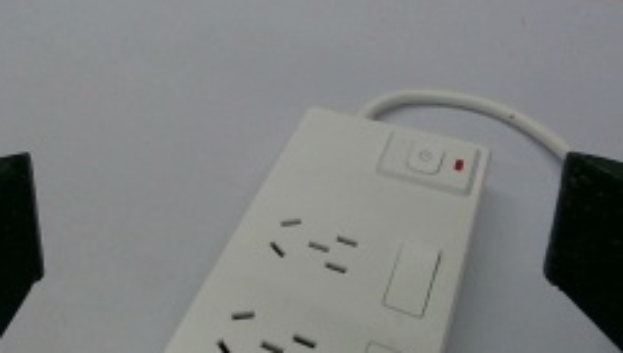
Can you estimate how far the power strip at <325, 302> is from the point at <492, 60> (centimetres)?

It comes to 19.7 centimetres.

By what amount is the point at <86, 220> deeper than the power strip at <325, 302> (centimetres)?

Around 5.5 centimetres deeper.

Between the point at <333, 83> and the point at <608, 346>, what's closest to the camera?

Pretty sure it's the point at <608, 346>.

